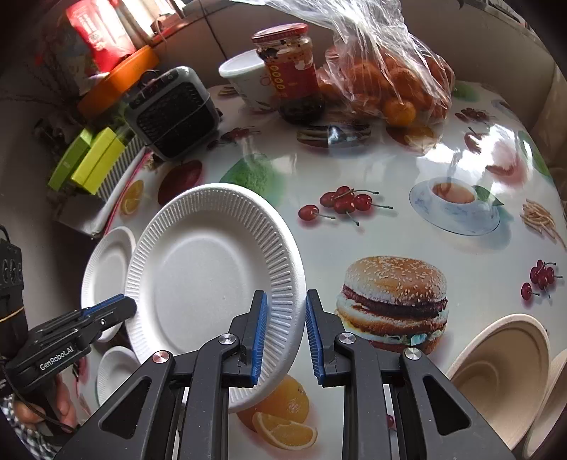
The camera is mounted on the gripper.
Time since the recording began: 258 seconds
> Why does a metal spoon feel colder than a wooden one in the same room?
Metal conducts heat away from your hand faster than wood does.
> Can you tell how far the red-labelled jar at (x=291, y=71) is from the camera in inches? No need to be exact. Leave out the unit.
8
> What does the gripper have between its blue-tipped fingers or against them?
A white ribbed plate
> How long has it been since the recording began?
It has been 258 seconds since the recording began.
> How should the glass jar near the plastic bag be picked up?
Firmly around its sides, kept upright
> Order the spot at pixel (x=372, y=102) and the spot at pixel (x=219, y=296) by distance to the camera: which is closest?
spot at pixel (x=219, y=296)
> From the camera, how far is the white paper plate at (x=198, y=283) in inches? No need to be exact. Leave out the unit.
6
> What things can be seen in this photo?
There are white plates, a jar, a bag of orange fruit, a dark speaker-like box, pale cups or bowls and a tabletop printed with food pictures.
